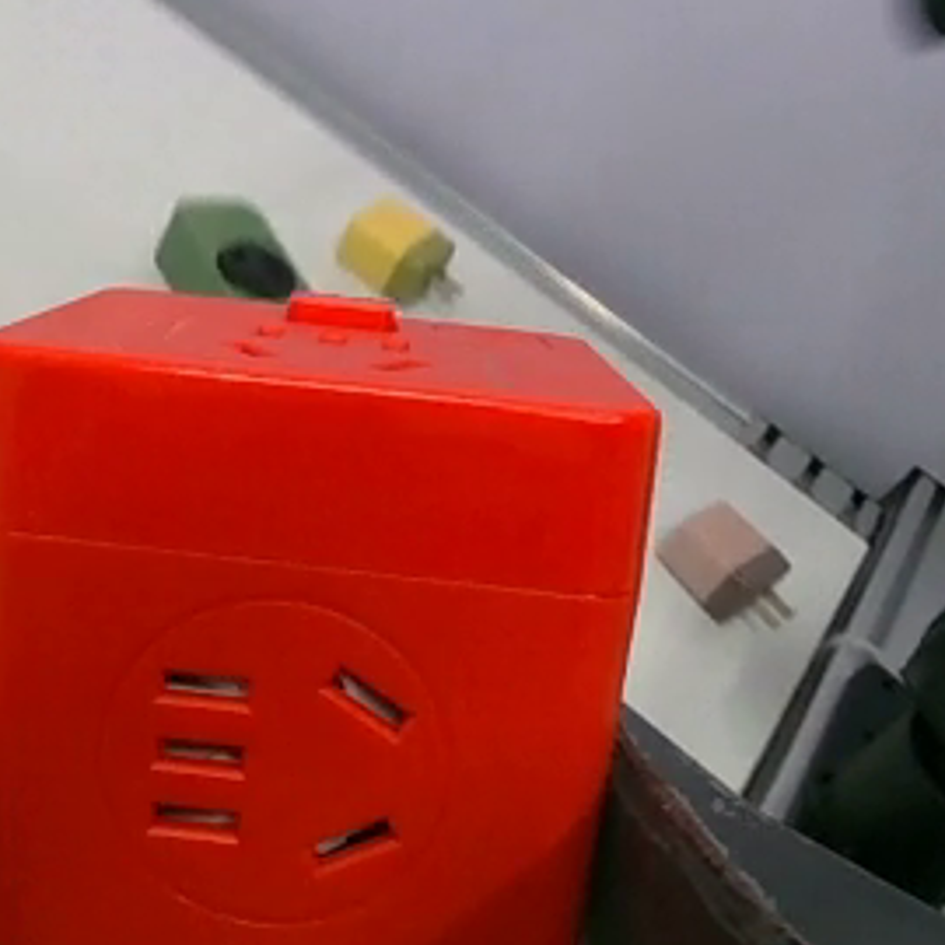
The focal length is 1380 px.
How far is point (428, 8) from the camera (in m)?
0.783
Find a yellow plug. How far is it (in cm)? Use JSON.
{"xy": [397, 250], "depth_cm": 66.2}
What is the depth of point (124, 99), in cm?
70.3
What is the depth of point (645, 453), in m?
0.112
